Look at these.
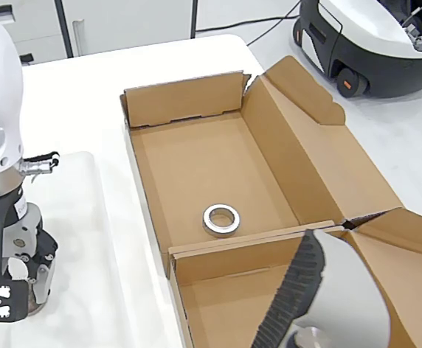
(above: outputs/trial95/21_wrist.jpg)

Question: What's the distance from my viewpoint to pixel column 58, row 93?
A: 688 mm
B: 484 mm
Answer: A: 688 mm

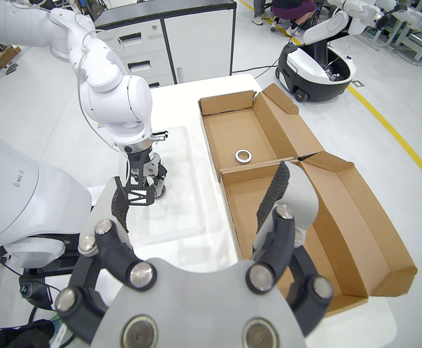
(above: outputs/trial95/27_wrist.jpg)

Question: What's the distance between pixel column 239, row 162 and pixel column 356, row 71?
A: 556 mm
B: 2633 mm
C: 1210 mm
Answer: B: 2633 mm

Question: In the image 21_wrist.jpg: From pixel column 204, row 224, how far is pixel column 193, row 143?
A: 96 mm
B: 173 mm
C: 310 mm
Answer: B: 173 mm

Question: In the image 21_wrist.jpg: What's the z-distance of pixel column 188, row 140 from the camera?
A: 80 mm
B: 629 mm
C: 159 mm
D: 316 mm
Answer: B: 629 mm

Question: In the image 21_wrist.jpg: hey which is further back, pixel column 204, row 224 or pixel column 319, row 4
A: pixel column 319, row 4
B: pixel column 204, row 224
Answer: A: pixel column 319, row 4

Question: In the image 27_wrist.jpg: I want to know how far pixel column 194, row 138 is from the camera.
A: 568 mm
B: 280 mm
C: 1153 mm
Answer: A: 568 mm

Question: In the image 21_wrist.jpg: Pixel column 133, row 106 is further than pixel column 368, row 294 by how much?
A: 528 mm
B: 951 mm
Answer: A: 528 mm

